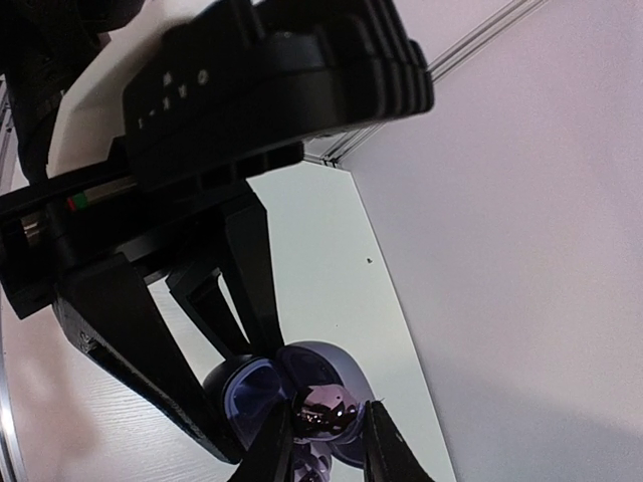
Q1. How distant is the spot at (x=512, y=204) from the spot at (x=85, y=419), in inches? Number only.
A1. 28

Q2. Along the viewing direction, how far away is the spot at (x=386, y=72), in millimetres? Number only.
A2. 37

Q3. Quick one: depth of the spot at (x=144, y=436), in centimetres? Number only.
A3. 30

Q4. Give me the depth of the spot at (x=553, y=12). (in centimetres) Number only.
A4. 46

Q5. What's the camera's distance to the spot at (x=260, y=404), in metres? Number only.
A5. 0.10

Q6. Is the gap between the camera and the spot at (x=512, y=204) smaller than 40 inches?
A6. yes

